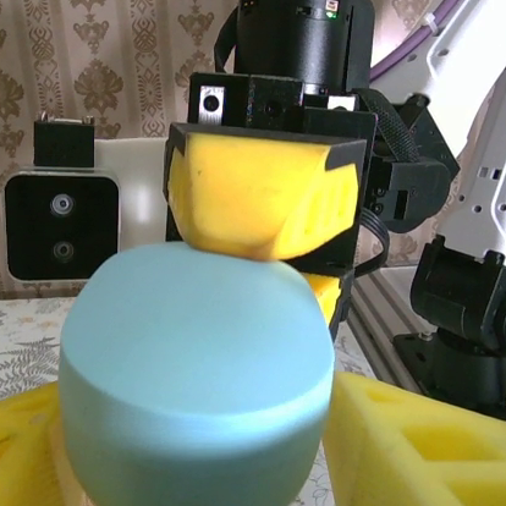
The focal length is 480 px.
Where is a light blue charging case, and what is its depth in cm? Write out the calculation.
Position in the image: (196, 370)
Opposite edges: (60, 380), (331, 380)
Apparent size = 331 - 60 = 271 px
Real size: about 4.1 cm
Depth = focal length * real size / apparent size = 480 * 4.1 / 271 = 7.3 cm
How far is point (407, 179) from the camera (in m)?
0.249
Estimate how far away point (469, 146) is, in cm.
60.8
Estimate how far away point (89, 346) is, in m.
0.071
